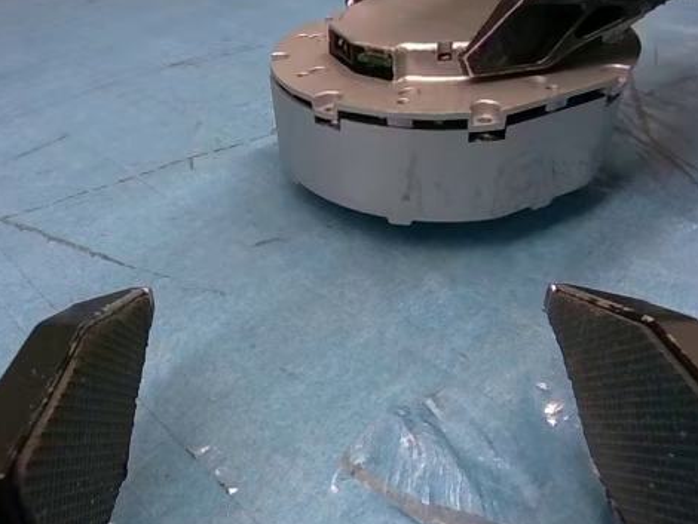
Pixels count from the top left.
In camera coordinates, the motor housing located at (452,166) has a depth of 131 mm.
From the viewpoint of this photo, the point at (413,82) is 136 mm away.
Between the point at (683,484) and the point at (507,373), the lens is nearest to the point at (683,484).
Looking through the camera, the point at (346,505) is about 95 mm away.
